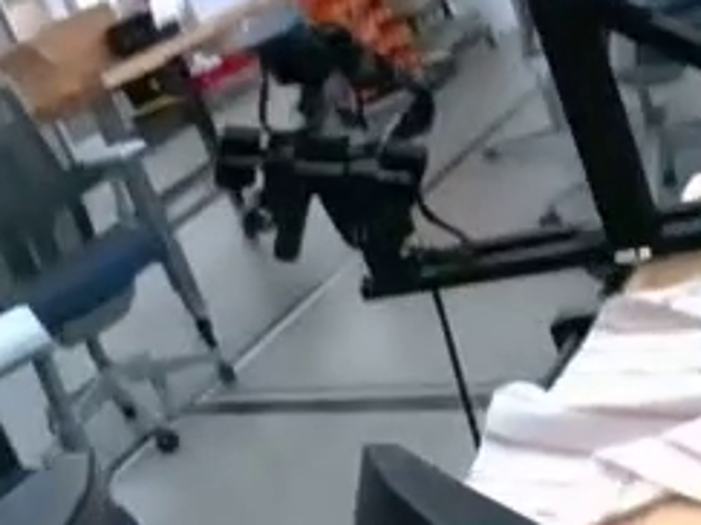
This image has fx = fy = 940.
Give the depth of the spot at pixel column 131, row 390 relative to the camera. About 286 cm.
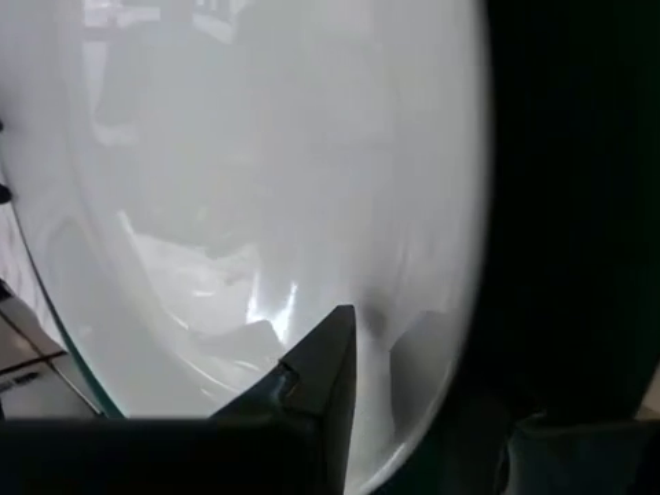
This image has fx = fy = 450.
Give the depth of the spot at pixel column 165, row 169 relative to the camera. About 18 cm.
